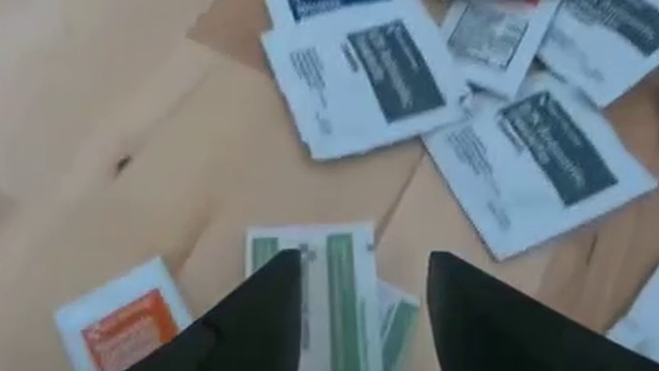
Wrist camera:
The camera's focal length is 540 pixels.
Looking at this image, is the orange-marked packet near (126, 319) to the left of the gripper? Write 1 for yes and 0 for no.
1
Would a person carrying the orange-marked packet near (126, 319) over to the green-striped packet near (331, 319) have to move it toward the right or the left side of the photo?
right
